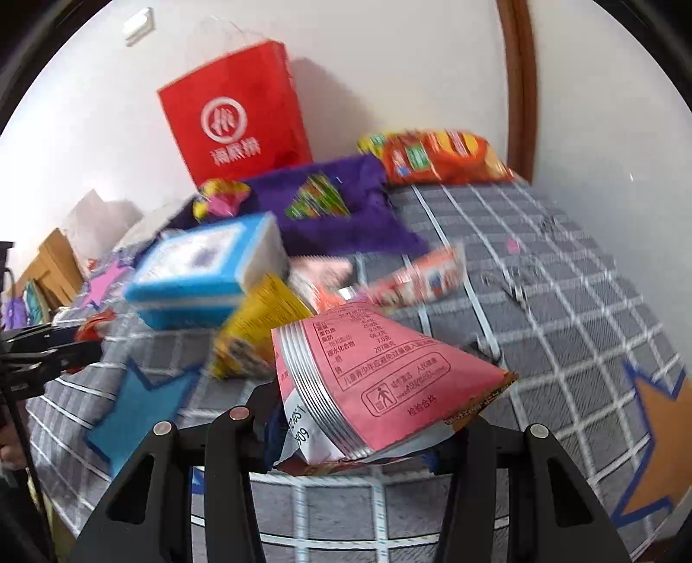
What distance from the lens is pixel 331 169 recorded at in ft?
1.278

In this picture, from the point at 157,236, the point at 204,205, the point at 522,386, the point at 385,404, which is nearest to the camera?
the point at 385,404

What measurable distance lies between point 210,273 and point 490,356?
20.4cm

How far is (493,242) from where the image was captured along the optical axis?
239 mm

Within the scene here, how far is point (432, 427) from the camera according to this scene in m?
0.061

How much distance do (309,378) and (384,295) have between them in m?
0.123

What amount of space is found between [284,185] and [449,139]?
0.275 meters

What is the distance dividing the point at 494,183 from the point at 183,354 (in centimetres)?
45.5

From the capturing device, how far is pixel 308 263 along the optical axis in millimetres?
226

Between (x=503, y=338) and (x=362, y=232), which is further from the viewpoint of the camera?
(x=362, y=232)

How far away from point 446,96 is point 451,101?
0.049ft

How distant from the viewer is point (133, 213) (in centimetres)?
55.1

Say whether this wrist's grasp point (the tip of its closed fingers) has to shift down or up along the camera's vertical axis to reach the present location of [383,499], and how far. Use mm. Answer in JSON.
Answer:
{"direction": "down", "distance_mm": 68}

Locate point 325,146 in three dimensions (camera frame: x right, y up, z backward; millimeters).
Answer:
(-56, 315, -503)

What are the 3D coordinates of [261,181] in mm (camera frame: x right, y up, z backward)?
(-153, 193, -406)

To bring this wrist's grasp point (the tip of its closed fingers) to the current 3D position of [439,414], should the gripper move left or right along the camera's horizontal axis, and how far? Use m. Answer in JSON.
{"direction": "right", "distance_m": 0.021}

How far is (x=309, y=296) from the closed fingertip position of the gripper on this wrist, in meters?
0.085

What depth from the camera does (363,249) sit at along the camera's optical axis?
0.254 meters

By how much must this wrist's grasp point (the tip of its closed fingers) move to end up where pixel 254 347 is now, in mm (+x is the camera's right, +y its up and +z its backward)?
(-58, 5, -16)

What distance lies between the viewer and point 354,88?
0.414 metres

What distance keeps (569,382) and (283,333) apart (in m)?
0.176

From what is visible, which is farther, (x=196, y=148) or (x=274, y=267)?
(x=196, y=148)

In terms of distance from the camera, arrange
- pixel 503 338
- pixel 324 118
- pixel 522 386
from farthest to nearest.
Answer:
pixel 324 118
pixel 503 338
pixel 522 386

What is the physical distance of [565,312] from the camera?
0.162m

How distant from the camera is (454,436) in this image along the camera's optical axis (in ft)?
0.227

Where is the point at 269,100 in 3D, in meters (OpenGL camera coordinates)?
(-0.132, 0.311, -0.329)
